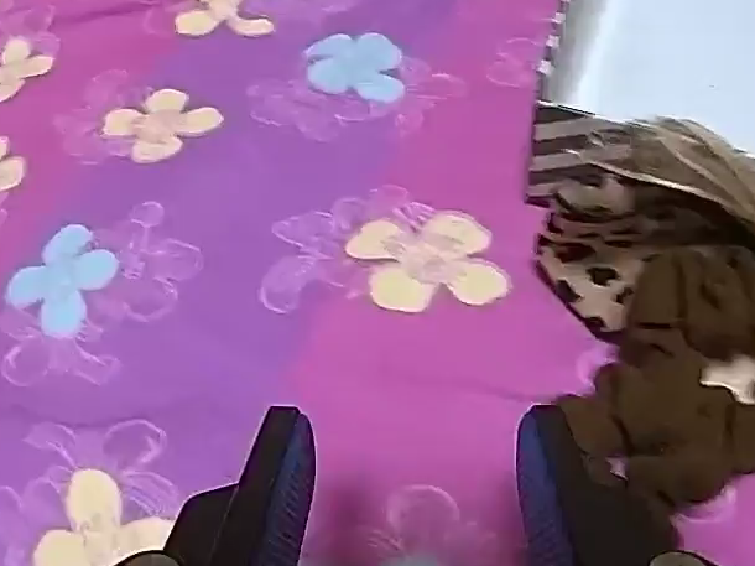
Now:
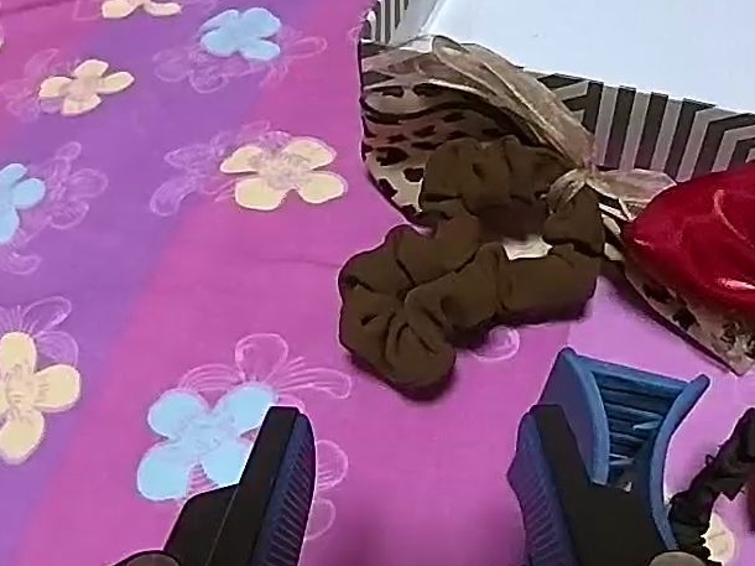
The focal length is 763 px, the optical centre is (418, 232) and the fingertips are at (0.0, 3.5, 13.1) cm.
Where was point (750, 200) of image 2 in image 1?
out of view
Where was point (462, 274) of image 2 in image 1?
[695, 434]
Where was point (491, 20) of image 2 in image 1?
[656, 71]
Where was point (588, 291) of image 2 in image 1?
out of view
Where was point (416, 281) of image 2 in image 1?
[638, 446]
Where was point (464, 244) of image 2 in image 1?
[690, 391]
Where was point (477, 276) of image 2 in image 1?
[710, 437]
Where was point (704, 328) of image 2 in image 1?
out of view
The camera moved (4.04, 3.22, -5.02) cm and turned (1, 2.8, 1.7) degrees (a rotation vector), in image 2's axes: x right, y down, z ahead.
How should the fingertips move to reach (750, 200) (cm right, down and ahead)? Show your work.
Same point in image 1: out of view, so can't triangulate
Depth ~ 19.0 cm
Right of the camera ~ 8.9 cm
Down from the camera ~ -0.9 cm
Offset = (right, down, depth) - fingertips = (8.9, -0.9, 19.0) - (0.0, 3.5, 13.1) = (8.9, -4.4, 5.9) cm
Would the fingertips close on that exact spot? no
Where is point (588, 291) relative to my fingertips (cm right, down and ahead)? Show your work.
Same point in image 1: out of view, so can't triangulate
Depth ~ 21.0 cm
Right of the camera = (x - centre x) * depth / focal length = (588 - 418) * 21.0 / 763 = 4.7 cm
Down from the camera = (y - centre y) * depth / focal length = (291 - 232) * 21.0 / 763 = 1.6 cm
Offset = (right, down, depth) - fingertips = (4.7, 1.6, 21.0) - (0.0, 3.5, 13.1) = (4.7, -1.9, 7.9) cm
Would the fingertips close on that exact spot? no
